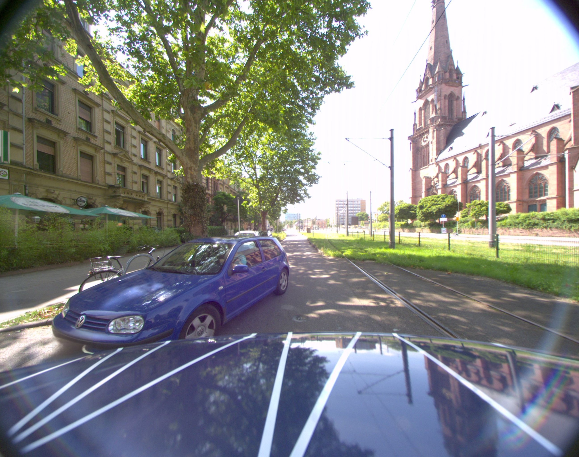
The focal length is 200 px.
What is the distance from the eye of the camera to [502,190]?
41.6m

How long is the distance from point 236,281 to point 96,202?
64.6ft

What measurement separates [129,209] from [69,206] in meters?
5.18

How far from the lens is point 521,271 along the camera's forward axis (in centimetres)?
667

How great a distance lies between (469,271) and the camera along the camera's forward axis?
6.55 meters

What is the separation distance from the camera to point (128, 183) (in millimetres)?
19104

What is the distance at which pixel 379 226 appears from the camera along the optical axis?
69245 millimetres

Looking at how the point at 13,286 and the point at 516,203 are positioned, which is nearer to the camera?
the point at 13,286

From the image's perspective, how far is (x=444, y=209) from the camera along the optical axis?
3866 centimetres

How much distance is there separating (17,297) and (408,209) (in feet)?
196

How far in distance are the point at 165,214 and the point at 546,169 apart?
61062 millimetres

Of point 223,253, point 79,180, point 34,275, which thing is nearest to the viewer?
point 223,253

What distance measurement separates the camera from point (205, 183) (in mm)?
36332

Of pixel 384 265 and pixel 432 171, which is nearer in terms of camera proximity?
pixel 384 265

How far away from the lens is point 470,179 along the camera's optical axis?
47.8 metres

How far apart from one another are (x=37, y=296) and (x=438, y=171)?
7551cm

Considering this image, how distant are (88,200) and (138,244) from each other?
7.25m

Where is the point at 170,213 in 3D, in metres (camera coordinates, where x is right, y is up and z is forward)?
(-15.09, 2.18, 25.48)

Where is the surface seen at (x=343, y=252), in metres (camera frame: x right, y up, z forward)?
(3.34, -1.34, 12.80)

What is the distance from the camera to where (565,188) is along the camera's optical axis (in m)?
27.9

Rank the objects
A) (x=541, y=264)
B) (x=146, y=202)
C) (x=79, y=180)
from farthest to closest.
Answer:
1. (x=146, y=202)
2. (x=79, y=180)
3. (x=541, y=264)

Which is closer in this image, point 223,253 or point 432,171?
point 223,253

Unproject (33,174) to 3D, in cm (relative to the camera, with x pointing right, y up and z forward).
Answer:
(-1496, 328, 1183)
